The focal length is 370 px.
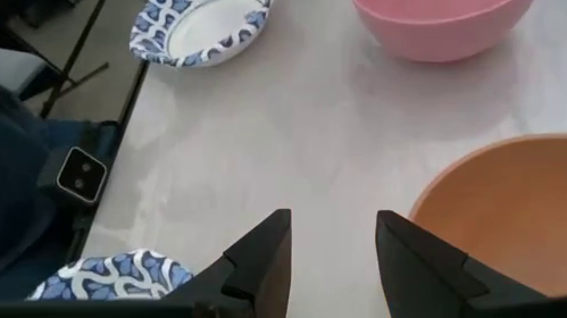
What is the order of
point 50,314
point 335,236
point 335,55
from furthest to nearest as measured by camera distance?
1. point 335,55
2. point 335,236
3. point 50,314

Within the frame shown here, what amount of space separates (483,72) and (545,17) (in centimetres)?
8.4

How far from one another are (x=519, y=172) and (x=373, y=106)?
0.516 ft

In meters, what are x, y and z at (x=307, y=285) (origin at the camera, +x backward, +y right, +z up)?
(-0.266, 0.018, -0.092)

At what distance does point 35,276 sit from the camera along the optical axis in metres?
0.555

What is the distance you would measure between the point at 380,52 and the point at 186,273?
0.278 metres

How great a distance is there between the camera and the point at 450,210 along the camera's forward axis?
207 millimetres

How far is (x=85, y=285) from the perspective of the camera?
258 millimetres

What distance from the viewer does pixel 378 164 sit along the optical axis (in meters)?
0.302

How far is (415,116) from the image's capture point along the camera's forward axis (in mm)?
317

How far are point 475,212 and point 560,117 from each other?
0.128m

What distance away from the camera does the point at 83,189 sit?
346 millimetres

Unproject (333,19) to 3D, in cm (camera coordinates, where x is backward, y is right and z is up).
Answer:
(-42.4, 5.8, 16.1)

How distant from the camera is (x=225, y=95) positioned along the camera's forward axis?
1.313ft

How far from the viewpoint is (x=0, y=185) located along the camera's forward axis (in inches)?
23.39

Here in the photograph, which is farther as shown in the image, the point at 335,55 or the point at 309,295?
the point at 335,55

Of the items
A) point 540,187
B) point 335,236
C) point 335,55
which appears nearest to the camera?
point 540,187

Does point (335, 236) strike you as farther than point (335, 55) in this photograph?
No

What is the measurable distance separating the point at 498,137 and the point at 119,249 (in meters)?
0.331

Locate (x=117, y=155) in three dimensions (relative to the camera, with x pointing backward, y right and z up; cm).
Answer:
(-39.5, -17.6, 0.4)

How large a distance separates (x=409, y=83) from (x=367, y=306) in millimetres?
203

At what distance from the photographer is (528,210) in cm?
20.9
